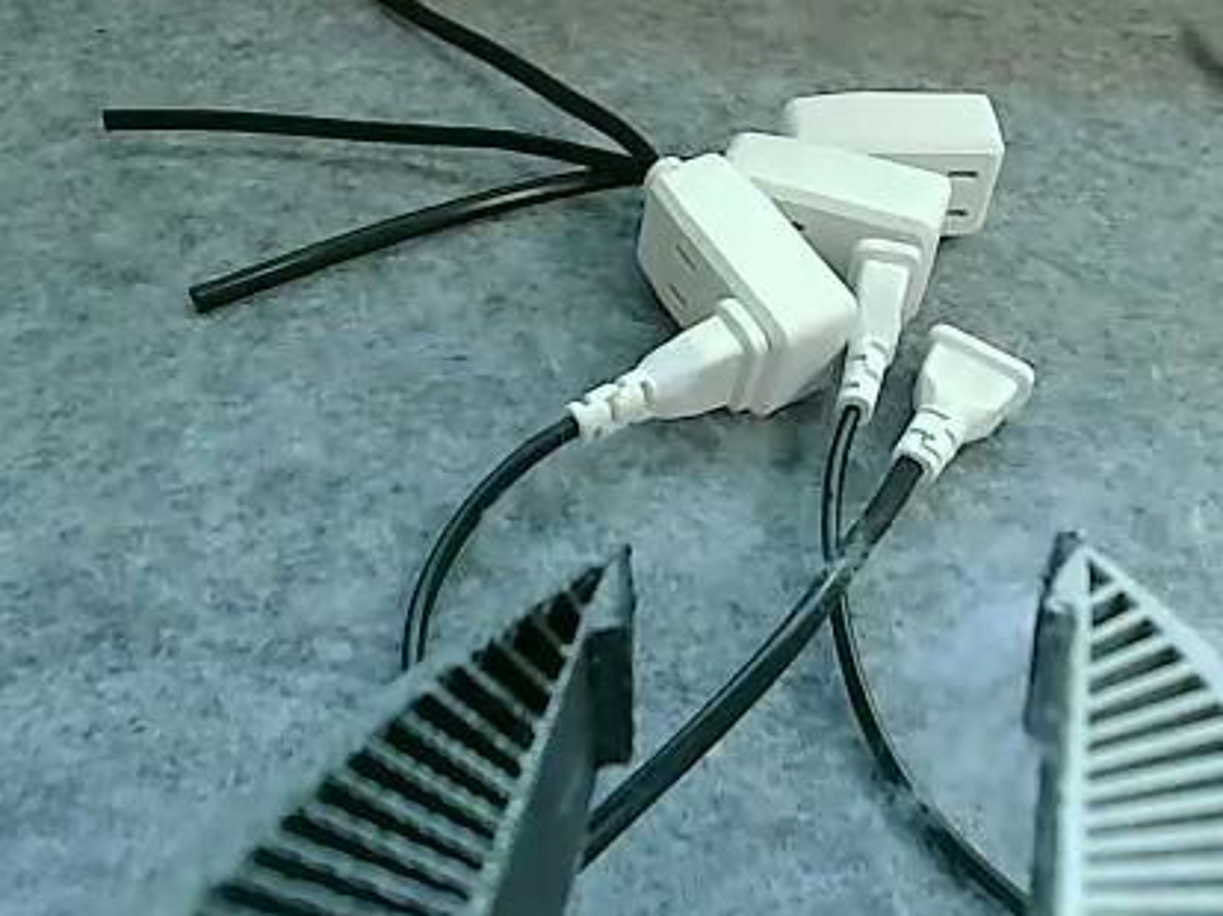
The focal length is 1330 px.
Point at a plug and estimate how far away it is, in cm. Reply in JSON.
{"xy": [976, 385], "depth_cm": 26.1}
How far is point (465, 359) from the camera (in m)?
0.260
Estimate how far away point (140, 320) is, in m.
0.253
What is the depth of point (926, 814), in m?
0.207
